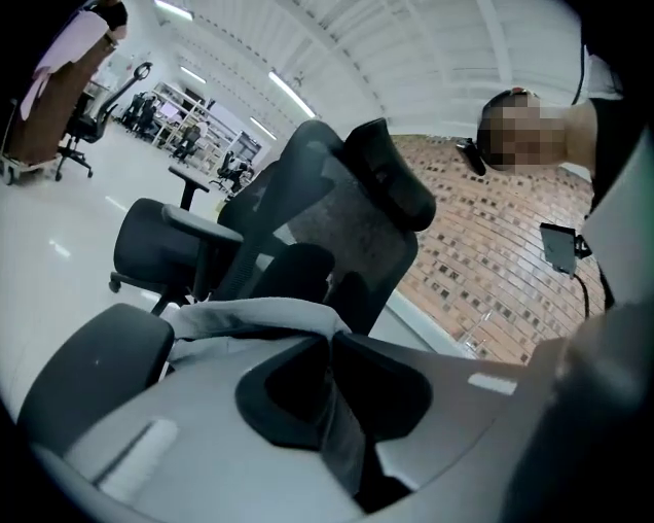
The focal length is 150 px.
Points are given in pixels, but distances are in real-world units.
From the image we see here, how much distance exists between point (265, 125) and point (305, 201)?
6.354 m

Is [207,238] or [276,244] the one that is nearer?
[276,244]

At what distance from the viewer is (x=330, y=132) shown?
0.952 ft

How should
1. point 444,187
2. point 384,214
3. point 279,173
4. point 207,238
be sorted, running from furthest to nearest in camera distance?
point 444,187 > point 384,214 > point 207,238 > point 279,173

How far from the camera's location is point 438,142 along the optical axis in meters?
1.175

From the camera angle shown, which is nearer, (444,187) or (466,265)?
(466,265)

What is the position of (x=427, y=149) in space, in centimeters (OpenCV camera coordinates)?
(105.5, -116.8, 123.9)

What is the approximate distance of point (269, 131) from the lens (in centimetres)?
427.0

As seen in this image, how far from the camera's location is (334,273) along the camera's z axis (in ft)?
1.156

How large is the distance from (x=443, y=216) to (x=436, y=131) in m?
1.251

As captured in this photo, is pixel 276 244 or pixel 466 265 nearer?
pixel 276 244

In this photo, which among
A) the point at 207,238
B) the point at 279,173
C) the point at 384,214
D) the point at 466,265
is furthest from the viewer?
the point at 466,265

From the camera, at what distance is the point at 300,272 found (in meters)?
0.303

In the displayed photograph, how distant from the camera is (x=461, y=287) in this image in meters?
0.743

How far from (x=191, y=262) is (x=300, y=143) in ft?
1.650

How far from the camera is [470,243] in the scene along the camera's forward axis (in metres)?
0.780

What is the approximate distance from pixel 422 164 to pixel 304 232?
1.617 metres

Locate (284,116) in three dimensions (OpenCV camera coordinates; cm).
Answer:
(-125.4, -426.3, 345.3)

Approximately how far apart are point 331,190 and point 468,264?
977 mm

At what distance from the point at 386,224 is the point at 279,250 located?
30.5 cm

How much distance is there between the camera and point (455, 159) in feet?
3.312

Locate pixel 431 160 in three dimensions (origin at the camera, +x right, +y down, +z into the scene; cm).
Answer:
(101.7, -98.2, 117.1)

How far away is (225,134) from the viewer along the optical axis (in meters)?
3.876
